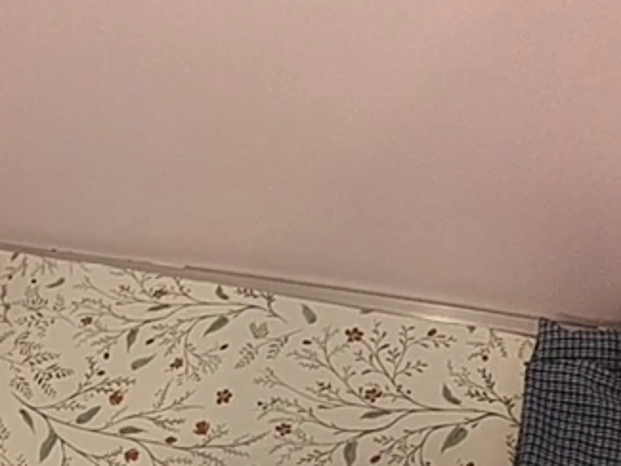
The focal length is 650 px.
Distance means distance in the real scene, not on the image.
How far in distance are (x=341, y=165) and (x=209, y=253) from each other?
0.227 m

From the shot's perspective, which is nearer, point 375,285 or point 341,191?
point 341,191

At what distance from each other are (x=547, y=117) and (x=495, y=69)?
5.8 centimetres

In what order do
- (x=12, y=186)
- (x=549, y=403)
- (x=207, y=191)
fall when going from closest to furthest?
(x=549, y=403), (x=207, y=191), (x=12, y=186)

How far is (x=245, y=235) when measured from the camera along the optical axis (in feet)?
2.337

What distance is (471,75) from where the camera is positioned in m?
0.496

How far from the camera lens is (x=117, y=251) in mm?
804

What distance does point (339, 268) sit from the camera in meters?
0.703

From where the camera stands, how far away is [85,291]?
0.765 m

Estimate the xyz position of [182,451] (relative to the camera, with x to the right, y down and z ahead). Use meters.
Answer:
(-0.120, 0.207, 0.584)

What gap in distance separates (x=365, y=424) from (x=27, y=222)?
53.5 cm

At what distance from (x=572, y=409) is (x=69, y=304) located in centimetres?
57.4

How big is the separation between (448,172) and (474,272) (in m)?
0.122

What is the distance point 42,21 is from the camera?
57.9 cm

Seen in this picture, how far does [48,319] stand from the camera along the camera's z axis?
2.427 feet

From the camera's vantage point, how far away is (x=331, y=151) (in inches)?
23.40

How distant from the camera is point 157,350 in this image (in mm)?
682

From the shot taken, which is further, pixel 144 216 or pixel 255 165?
pixel 144 216

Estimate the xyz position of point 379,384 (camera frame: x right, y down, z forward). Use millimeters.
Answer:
(67, 144, 612)

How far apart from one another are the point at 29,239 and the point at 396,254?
51.4 cm

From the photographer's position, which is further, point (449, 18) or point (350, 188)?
point (350, 188)

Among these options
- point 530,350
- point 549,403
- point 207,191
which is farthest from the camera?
point 207,191

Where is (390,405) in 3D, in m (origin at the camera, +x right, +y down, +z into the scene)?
(0.077, 0.160, 0.593)
